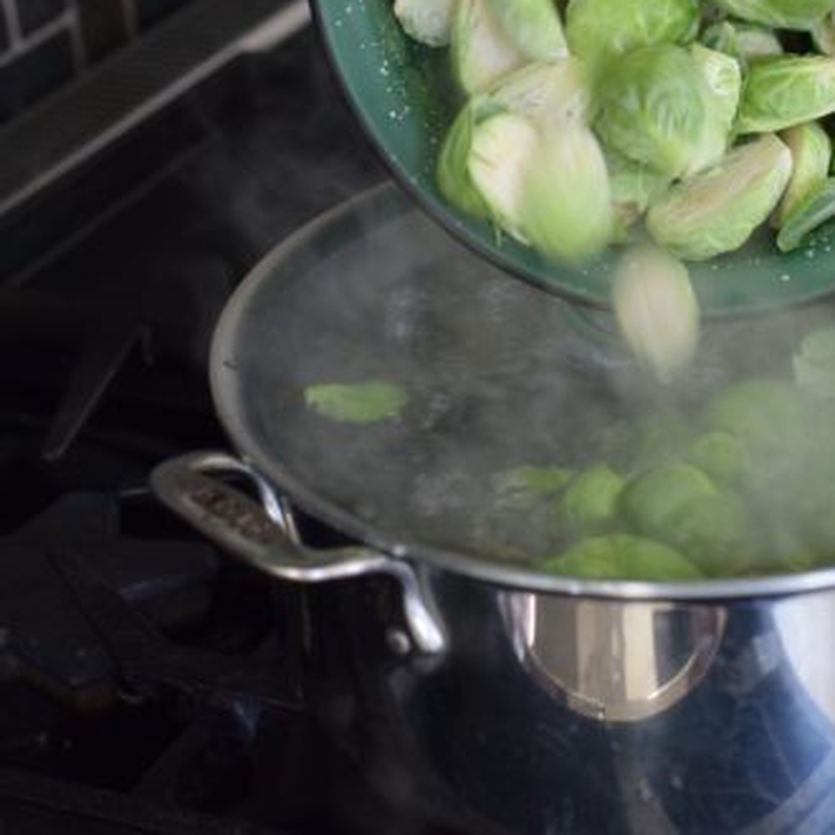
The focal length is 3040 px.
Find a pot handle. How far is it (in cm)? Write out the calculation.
Pixel: (274, 540)
Edges: (155, 469), (444, 628)
Size in pixels = √((444 − 155)² + (628 − 469)²) = 330 px
True size ≈ 8.2 cm
Depth = focal length × true size / size in pixels = 3040 × 8.2 / 330 = 75.5 cm
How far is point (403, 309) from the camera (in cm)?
91.4
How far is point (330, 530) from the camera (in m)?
0.755
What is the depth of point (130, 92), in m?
1.174
